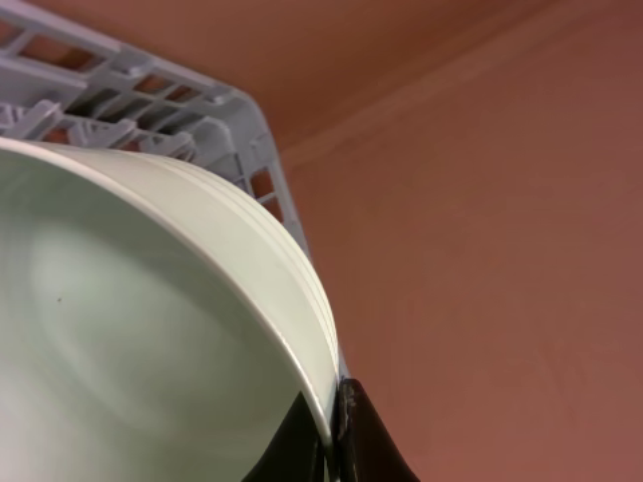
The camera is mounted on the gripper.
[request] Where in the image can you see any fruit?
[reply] not visible
